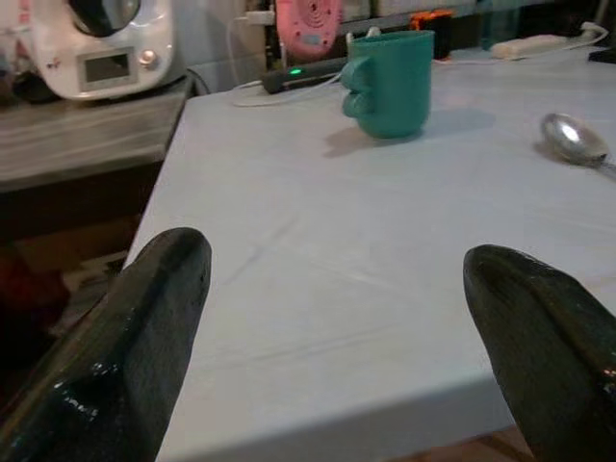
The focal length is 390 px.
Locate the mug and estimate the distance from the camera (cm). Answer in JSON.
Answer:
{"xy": [396, 83], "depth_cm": 35.5}

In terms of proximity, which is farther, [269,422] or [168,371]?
[269,422]

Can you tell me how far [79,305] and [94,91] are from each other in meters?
0.52

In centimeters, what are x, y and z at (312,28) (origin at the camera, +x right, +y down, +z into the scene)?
(0.2, -37.4, 71.6)

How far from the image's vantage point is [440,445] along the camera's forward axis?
0.542ft

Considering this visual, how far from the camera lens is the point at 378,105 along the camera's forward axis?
368mm

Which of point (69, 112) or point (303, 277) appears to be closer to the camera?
point (303, 277)

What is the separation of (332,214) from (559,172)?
17.4cm

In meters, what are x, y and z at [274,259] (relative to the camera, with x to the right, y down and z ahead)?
(-0.023, 0.017, 0.242)

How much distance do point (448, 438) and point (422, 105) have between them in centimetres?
30.3

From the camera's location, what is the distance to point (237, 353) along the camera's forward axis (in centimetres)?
17.8

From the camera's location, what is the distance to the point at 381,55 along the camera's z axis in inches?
13.52

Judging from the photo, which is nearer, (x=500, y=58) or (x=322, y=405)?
(x=322, y=405)

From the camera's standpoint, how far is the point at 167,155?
0.47 meters

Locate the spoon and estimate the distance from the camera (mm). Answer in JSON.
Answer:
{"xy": [574, 140], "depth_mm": 301}

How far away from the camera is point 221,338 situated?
0.617 feet

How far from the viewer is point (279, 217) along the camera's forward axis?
289mm

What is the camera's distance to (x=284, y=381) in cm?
16.2

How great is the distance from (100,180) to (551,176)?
1.633 feet
